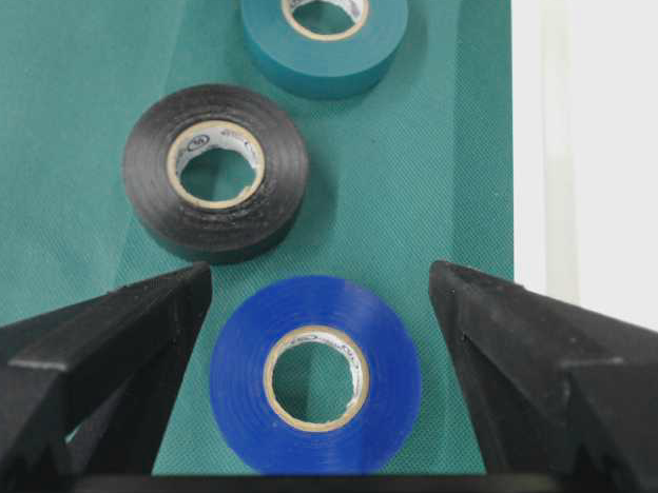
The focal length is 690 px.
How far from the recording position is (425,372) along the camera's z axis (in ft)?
0.85

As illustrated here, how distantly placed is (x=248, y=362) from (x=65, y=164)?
11.2 centimetres

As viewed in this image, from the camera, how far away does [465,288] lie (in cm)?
12.8

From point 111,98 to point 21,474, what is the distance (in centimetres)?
22.9

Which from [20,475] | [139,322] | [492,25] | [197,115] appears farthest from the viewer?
[492,25]

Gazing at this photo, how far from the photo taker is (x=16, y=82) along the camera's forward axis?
0.28m

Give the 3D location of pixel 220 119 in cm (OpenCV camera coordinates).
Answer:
(-4.2, -4.9, 26.5)

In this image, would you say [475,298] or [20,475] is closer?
[20,475]

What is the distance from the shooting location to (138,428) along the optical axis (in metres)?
0.12

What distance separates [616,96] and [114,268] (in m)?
0.23

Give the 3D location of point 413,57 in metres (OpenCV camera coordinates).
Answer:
(0.037, -0.084, 0.304)

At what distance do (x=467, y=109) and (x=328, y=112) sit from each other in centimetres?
6.1

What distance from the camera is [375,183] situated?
0.28 metres

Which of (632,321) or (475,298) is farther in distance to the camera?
(632,321)

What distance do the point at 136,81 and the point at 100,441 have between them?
202 mm

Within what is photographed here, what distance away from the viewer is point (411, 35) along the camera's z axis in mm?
307

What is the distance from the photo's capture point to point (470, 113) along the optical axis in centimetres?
29.7

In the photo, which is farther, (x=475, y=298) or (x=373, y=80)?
(x=373, y=80)

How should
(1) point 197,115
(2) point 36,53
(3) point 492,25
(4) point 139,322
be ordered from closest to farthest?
(4) point 139,322
(1) point 197,115
(2) point 36,53
(3) point 492,25

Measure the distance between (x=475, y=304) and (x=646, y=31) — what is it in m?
0.26

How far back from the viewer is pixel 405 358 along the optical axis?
24.1cm

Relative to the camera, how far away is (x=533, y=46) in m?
0.26

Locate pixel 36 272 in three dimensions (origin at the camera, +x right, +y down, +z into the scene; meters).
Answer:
(-0.110, 0.010, 0.257)
